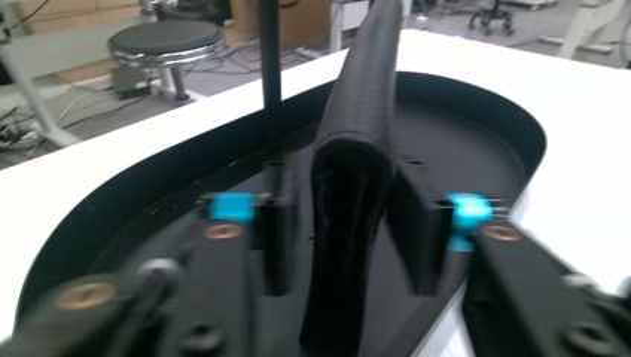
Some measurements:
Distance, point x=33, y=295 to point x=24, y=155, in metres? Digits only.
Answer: 1.637
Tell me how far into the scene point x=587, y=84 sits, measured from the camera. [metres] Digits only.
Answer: 0.340
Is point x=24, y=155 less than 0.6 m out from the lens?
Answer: No
